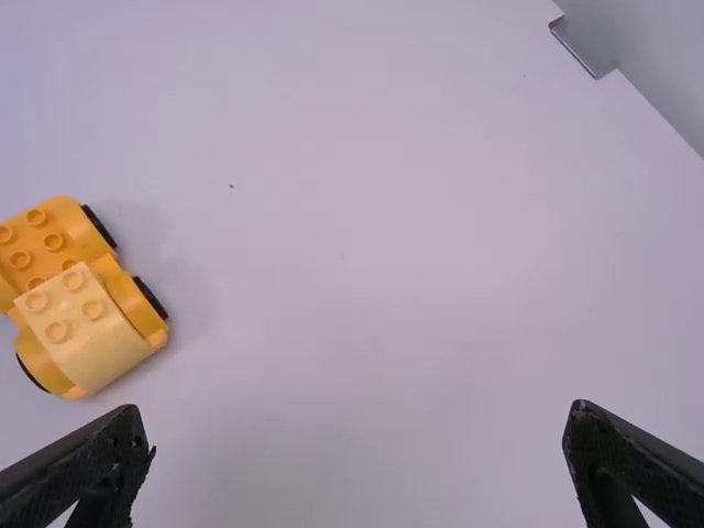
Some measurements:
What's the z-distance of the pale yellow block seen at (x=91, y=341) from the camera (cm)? 19 centimeters
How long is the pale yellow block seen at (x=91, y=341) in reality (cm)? 5 centimeters
